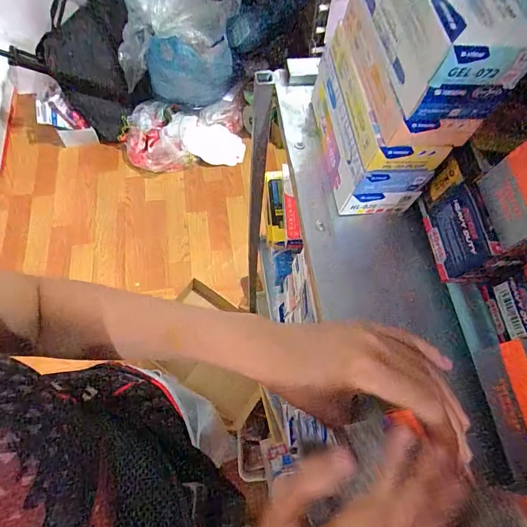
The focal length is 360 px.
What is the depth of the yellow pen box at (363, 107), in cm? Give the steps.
Edge pixels: (327, 45), (437, 167)
Real size ≈ 13.3 cm
Size in the image = √((437 − 327)² + (167 − 45)²) = 164 px
Depth = focal length × real size ÷ size in the image = 360 × 13.3 ÷ 164 = 29.2 cm
